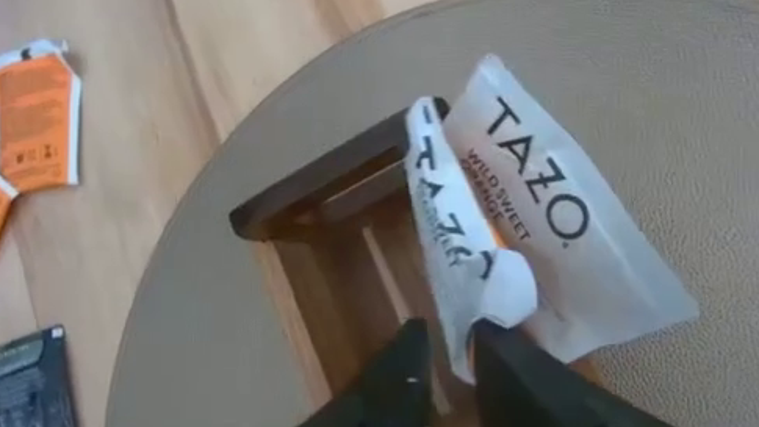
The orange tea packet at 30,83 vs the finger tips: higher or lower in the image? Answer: Higher
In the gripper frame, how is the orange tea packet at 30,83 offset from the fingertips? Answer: Left: 215 mm, up: 46 mm, forward: 191 mm
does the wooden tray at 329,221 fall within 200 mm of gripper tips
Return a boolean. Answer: True
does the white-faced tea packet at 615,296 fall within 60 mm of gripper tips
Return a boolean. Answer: True
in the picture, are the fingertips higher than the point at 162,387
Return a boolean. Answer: True
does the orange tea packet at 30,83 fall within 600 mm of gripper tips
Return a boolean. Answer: True
